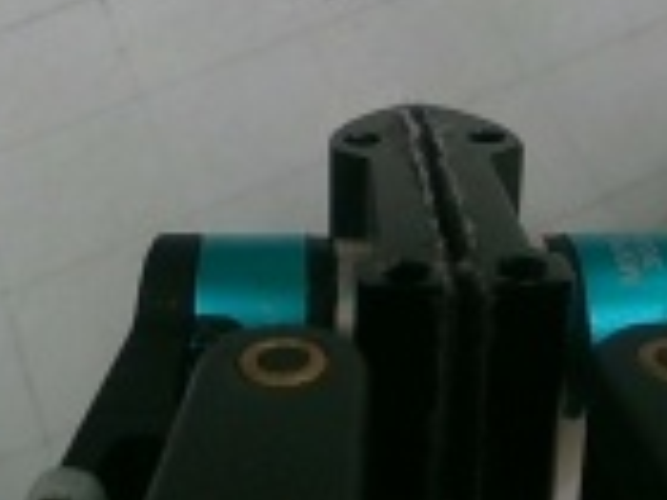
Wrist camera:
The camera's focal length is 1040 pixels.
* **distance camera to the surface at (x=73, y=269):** 12.5 cm
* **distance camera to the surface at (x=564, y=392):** 7.6 cm
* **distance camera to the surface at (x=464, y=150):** 8.8 cm
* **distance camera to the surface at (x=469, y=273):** 7.4 cm
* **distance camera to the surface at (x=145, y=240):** 12.6 cm
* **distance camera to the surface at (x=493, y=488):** 7.6 cm
